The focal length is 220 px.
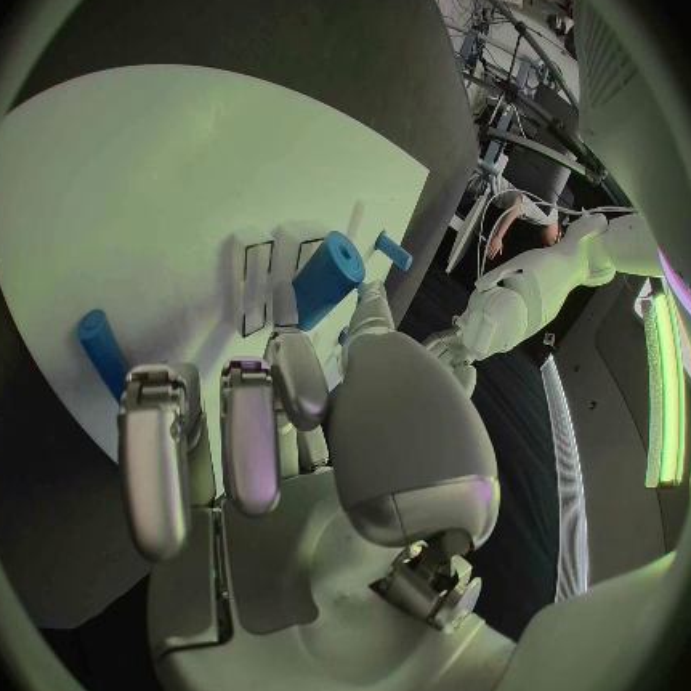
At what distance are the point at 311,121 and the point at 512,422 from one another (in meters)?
1.857

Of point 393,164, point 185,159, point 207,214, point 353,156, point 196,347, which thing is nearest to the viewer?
point 185,159

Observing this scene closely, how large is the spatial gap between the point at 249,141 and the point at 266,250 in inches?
1.89

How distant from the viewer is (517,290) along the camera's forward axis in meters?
0.290

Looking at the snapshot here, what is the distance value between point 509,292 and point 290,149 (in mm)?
337

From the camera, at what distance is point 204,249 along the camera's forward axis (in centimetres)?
9.1

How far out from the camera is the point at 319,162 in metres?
0.120

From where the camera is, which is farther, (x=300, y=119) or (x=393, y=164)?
(x=393, y=164)

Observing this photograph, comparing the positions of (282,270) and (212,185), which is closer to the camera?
(212,185)

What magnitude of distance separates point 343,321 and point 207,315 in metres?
0.194

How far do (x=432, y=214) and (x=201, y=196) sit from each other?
421 mm

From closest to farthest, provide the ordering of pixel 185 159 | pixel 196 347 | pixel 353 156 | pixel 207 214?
pixel 185 159
pixel 207 214
pixel 196 347
pixel 353 156

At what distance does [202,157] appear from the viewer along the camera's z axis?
6.7 cm

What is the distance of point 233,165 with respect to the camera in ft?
0.262

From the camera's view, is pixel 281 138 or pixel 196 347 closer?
pixel 281 138

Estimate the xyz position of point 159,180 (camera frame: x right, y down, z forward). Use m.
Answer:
(-0.073, -0.053, 0.057)

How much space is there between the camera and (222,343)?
5.29 inches

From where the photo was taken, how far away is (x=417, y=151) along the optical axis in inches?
8.33

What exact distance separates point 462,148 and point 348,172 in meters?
0.361

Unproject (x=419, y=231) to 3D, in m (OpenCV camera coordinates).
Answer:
(0.141, -0.172, 0.378)

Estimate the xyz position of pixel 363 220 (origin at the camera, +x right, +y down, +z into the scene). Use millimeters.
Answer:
(17, -93, 189)

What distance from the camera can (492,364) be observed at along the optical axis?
160.6 cm

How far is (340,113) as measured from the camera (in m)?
0.109
